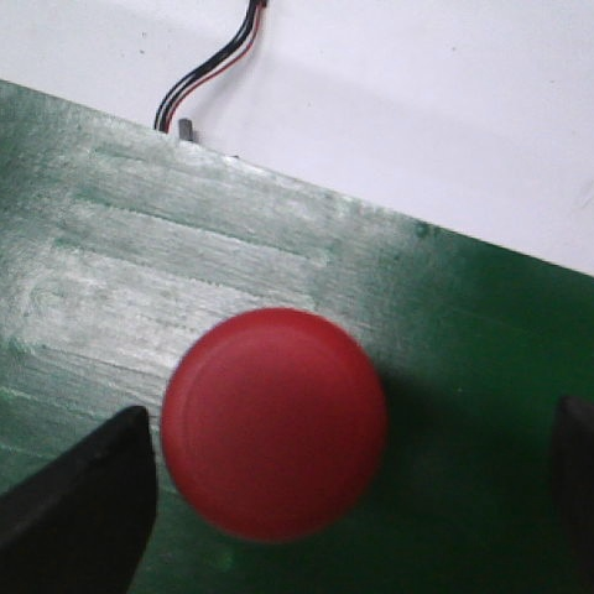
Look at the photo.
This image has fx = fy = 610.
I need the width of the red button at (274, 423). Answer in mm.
roughly 41 millimetres
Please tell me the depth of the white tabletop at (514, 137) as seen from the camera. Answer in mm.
The depth is 270 millimetres.
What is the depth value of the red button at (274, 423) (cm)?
I'd say 11.0 centimetres.
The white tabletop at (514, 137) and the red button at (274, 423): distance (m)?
About 0.203 metres.
